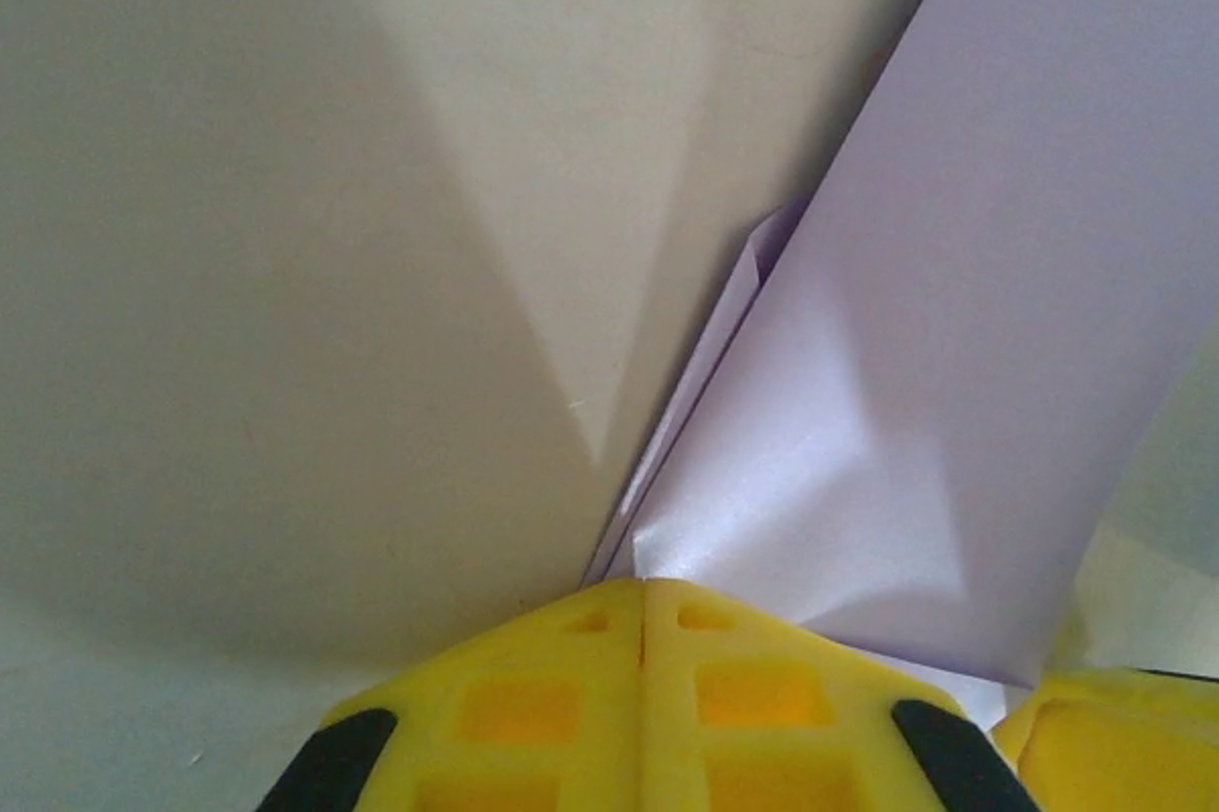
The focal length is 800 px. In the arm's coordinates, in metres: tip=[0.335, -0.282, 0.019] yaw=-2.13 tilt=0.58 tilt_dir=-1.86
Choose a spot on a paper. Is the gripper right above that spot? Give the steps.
Paper: at (994, 305)
Where the gripper would land: (634, 612)
Error right in the image: about 0.060 m
Error up in the image: about 0.029 m
Image right, in the arm's axes = (cos(yaw), sin(yaw)) = (cos(-2.13), sin(-2.13)) = (-0.531, -0.848)
Image up, in the arm's axes = (-sin(yaw), cos(yaw)) = (0.848, -0.531)
Move = error right * image right + error up * image up = 0.060 * (-0.531, -0.848) + 0.029 * (0.848, -0.531) = (-0.007, -0.066) m
Goal = tip + move = (0.335, -0.282) + (-0.007, -0.066) = (0.328, -0.348) m
Length of the move = sqrt((-0.007)^2 + (-0.066)^2) = 0.066 m
Lined up (within 0.02 m)? 0.066 >= 0.02, so no
